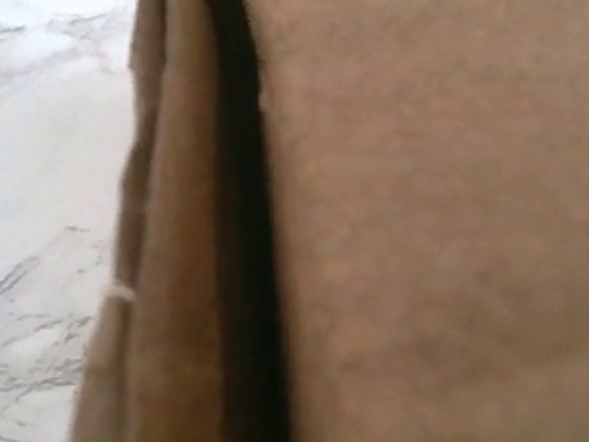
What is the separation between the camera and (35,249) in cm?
25.2

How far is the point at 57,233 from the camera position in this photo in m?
0.254

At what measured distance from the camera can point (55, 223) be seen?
0.256m

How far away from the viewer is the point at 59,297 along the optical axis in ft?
0.788

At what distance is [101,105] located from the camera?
282 millimetres

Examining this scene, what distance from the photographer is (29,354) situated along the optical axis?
0.231 meters

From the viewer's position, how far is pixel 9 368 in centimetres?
23.0

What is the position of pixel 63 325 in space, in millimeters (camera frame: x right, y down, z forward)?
(-69, 31, 235)

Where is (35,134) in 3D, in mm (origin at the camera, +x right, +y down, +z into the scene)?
(-91, -30, 280)

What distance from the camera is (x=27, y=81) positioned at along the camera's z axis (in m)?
0.295

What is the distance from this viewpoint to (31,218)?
25.9cm
